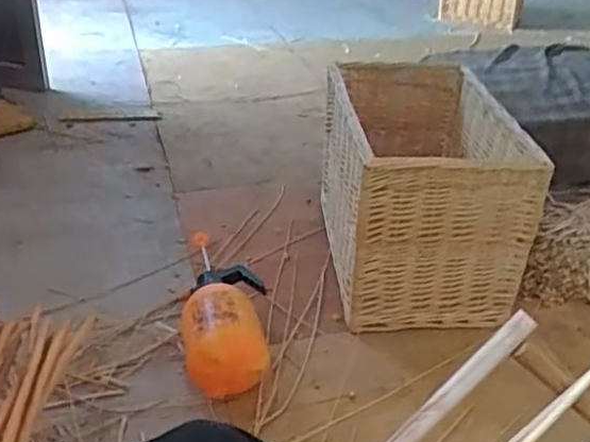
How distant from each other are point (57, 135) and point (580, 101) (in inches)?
63.69

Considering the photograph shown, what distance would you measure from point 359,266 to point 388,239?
0.074 m

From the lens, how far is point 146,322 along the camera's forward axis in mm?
1319

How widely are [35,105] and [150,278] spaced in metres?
0.930

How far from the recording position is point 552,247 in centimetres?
165.7

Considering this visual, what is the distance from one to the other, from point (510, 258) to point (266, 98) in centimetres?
158.2

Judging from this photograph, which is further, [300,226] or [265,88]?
[265,88]

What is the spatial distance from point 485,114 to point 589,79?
868mm

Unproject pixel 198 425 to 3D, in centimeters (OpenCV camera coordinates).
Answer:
(-7.2, 15.2, 50.8)

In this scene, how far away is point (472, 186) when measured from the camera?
1200 millimetres

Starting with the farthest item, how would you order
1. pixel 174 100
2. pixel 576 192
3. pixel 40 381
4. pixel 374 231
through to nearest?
1. pixel 174 100
2. pixel 576 192
3. pixel 374 231
4. pixel 40 381

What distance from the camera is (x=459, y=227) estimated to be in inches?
49.01

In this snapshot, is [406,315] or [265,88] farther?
[265,88]

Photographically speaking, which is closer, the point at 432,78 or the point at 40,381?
the point at 40,381

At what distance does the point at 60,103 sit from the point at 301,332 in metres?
1.216

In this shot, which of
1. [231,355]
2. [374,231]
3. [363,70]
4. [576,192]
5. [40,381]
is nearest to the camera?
[40,381]

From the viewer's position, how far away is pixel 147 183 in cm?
183.7

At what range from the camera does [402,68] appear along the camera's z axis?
1.783m

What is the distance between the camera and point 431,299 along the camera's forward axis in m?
1.325

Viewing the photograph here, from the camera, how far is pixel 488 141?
145.9cm

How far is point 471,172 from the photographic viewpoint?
1216 mm

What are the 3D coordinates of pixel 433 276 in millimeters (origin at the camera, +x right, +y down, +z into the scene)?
(265, 107, 1299)

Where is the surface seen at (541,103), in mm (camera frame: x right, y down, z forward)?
(791, -377, 2163)
